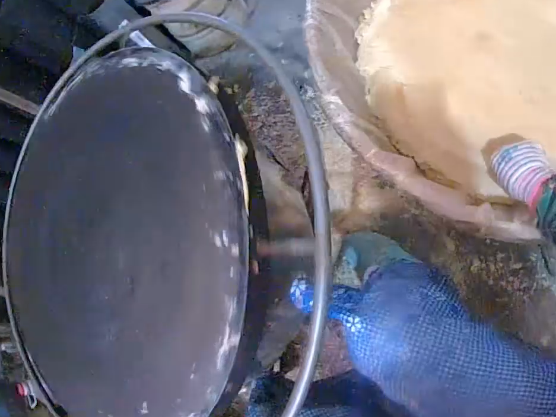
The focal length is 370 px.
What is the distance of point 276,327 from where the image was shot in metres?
0.62

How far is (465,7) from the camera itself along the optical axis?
0.59 m

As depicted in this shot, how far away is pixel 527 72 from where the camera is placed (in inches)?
20.70

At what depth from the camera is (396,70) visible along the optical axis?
60.7 centimetres

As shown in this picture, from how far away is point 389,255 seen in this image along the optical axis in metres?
0.78

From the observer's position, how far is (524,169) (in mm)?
411

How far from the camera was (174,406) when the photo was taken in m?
0.44

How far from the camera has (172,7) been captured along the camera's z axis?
0.95 metres
